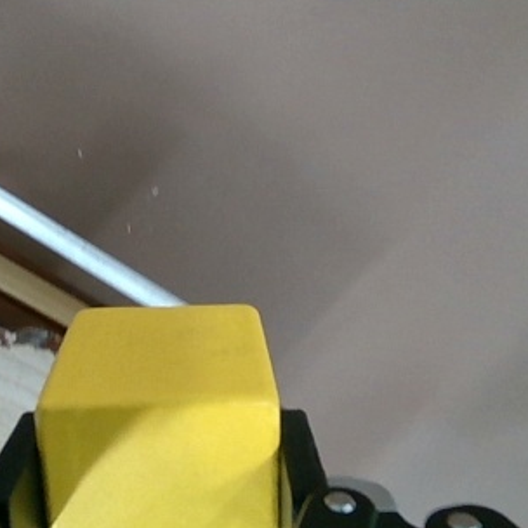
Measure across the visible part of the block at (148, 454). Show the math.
Physical size ≈ 4.7 cm
Edge pixels: (41, 457), (281, 451)
Apparent size = √((281 - 41)² + (457 - 451)²) = 240 px
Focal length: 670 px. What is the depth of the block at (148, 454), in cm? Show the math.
Depth = focal length · physical size / apparent size = 670 · 4.7 / 240 = 13.1 cm
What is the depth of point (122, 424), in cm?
13.0
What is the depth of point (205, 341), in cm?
15.6
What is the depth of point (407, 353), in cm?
52.2
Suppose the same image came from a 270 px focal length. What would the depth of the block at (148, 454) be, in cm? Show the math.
Depth = focal length · physical size / apparent size = 270 · 4.7 / 240 = 5.3 cm
